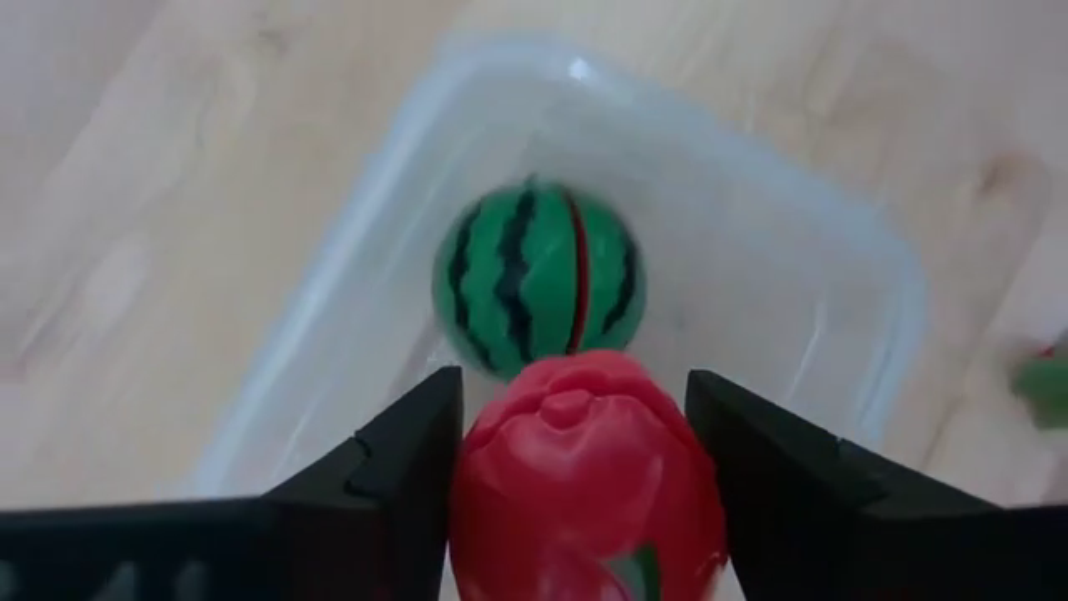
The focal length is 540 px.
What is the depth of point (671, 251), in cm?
19.9
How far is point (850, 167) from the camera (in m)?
0.205
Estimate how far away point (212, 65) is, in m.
0.195
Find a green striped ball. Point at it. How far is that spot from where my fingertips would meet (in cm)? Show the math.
Where the fingertips would meet: pixel (588, 399), depth ≈ 11.0 cm
Green striped ball: pixel (538, 277), depth ≈ 13.4 cm
Ahead = object depth - fingertip depth = 13.4 - 11.0 = 2.4 cm
Right of the fingertips ≈ -1.0 cm
Down from the fingertips ≈ -2.6 cm
Distance = sqrt(ahead^2 + right^2 + down^2) = sqrt(2.4^2 + (-1.0)^2 + (-2.6)^2) = 3.7 cm
